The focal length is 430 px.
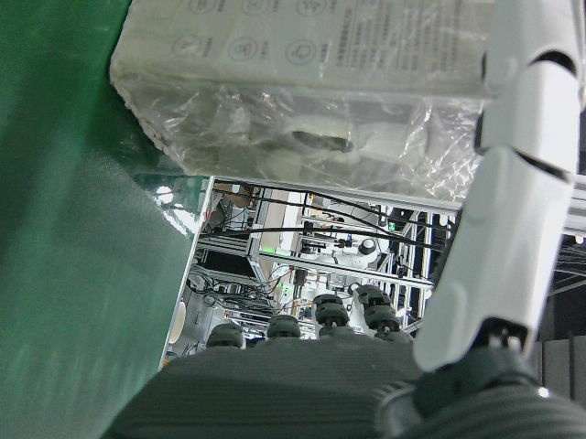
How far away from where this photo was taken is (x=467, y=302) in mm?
87

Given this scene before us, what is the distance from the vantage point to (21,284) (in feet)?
0.46

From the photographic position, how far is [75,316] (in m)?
0.17

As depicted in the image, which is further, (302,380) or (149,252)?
(149,252)

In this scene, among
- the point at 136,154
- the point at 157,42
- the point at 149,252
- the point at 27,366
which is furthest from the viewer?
the point at 149,252

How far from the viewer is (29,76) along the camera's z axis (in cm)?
13.2

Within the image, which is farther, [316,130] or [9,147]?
[316,130]

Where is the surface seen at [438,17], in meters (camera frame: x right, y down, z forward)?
(0.056, -0.080, 0.165)

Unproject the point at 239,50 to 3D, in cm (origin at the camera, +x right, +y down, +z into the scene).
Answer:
(-2.2, -6.8, 16.7)

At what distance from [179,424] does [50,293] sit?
0.10 m

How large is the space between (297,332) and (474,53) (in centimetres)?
13.3

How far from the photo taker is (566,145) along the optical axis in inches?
3.44

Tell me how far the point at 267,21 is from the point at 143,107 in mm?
66

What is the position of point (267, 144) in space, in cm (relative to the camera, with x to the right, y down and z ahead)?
(-1.2, -3.7, 20.0)

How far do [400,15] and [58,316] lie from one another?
0.584 ft

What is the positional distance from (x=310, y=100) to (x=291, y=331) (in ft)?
0.34

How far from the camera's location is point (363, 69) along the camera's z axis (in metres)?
0.16

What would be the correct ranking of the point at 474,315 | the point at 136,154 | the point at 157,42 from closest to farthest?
the point at 474,315, the point at 157,42, the point at 136,154

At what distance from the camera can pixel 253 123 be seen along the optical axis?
0.19 m

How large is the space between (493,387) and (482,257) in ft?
0.08

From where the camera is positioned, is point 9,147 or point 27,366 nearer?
point 9,147

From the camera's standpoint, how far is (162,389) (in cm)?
9.8

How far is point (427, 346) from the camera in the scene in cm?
9.3
